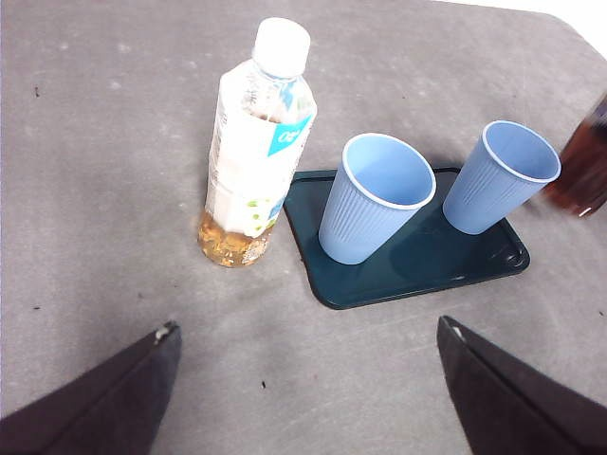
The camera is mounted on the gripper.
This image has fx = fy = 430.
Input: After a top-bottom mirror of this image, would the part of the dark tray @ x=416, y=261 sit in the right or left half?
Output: Right.
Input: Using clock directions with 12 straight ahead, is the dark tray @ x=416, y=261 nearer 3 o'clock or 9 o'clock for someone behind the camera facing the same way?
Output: 3 o'clock.
